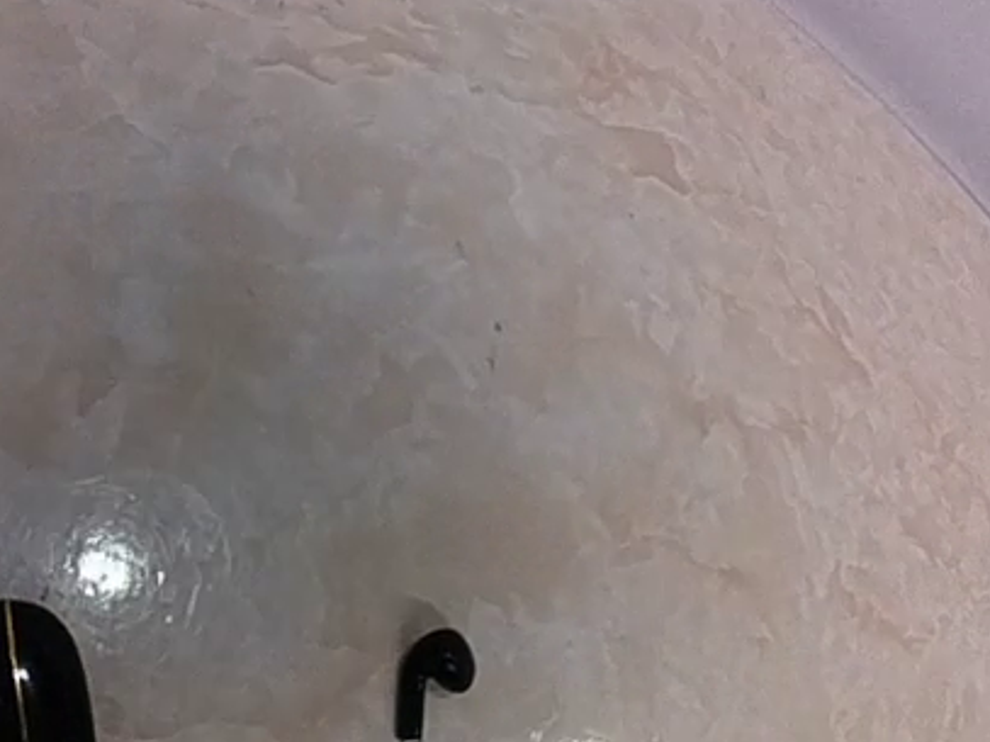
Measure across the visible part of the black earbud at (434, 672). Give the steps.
Physical span: about 2.7 cm
Opposite edges: (394, 715), (466, 639)
Span in the image = sqrt((466 - 394)^2 + (715 - 639)^2) = 105 px
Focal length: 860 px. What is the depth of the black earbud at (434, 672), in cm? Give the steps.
Depth = focal length * physical span / span in the image = 860 * 2.7 / 105 = 22.1 cm
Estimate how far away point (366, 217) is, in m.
0.255
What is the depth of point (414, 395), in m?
0.245
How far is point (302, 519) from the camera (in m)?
0.223
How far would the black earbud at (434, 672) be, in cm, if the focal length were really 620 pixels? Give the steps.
Depth = focal length * physical span / span in the image = 620 * 2.7 / 105 = 15.9 cm
